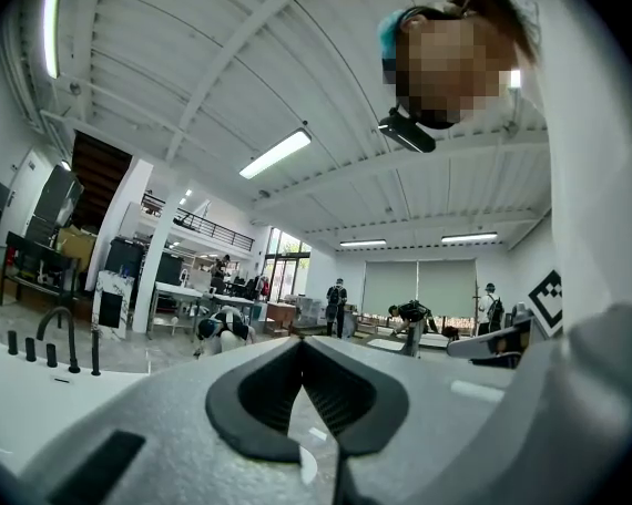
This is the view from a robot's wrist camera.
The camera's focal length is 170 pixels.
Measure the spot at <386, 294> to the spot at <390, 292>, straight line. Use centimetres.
The distance is about 14.0 cm.
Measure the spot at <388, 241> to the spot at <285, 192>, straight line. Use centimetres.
The distance is about 337.0 cm.
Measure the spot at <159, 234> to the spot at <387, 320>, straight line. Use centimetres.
The distance is about 593.7 cm.
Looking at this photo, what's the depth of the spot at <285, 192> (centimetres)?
Estimated at 285.3 cm.
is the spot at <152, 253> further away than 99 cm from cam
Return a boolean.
true
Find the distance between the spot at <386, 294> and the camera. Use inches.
That's 196.0 in.
